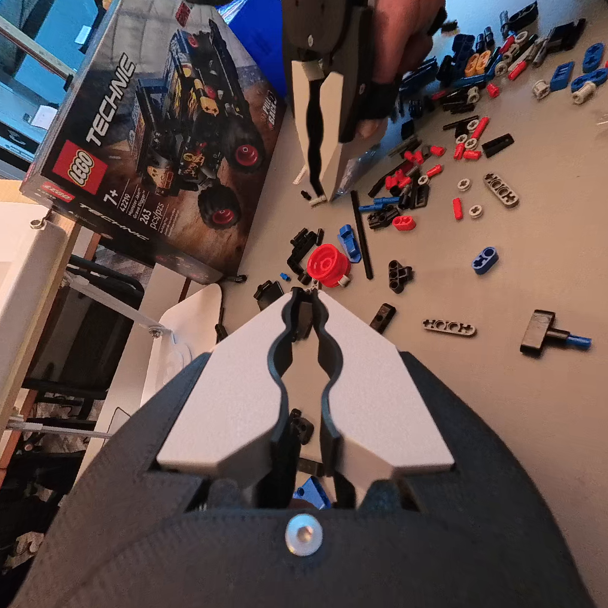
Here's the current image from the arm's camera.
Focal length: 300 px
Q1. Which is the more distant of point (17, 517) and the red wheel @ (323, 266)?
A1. I think point (17, 517).

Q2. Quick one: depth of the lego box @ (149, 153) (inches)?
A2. Somewhere near 11.6 inches.

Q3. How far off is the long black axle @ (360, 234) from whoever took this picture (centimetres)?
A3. Maybe 25.3 centimetres.

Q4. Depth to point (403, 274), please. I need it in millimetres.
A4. About 214 millimetres.

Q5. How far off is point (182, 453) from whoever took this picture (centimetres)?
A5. Approximately 6.4 centimetres.

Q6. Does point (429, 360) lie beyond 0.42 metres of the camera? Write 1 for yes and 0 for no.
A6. 0

